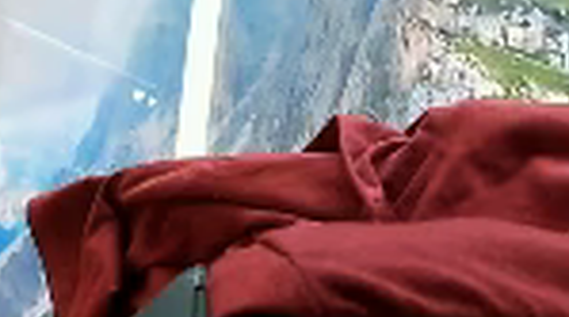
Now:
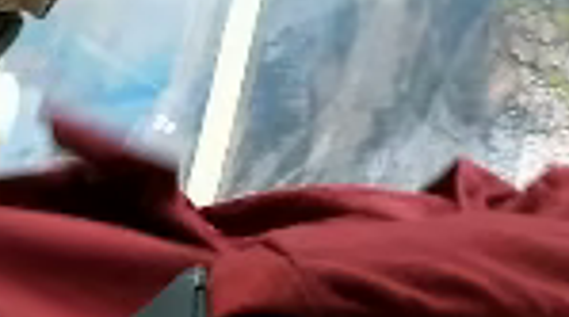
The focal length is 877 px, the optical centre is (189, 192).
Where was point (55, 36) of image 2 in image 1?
out of view
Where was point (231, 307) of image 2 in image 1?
on the gripper
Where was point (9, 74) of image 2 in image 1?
out of view
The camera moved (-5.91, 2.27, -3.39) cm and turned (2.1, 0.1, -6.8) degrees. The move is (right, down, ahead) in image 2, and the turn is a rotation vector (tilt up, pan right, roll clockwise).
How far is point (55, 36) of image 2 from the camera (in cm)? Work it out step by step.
Same point in image 1: out of view, so can't triangulate
Depth by eye ≈ 97.8 cm
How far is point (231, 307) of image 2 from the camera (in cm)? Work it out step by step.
Same point in image 1: it moves with the camera, so can't triangulate
Depth by eye ≈ 14.3 cm
